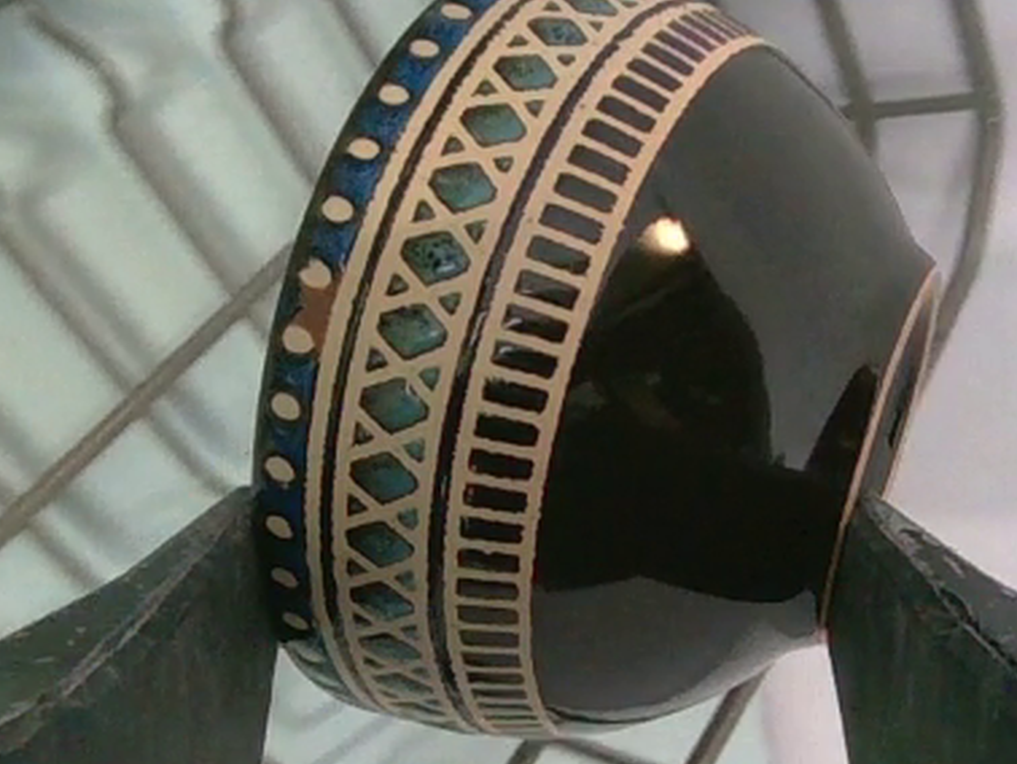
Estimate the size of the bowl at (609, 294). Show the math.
True size ≈ 8.7 cm
Opposite edges: (459, 729), (715, 9)
Apparent size = √((715 − 459)² + (729 − 9)²) = 764 px
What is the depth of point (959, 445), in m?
0.31
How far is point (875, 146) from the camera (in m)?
0.30
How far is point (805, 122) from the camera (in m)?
0.13
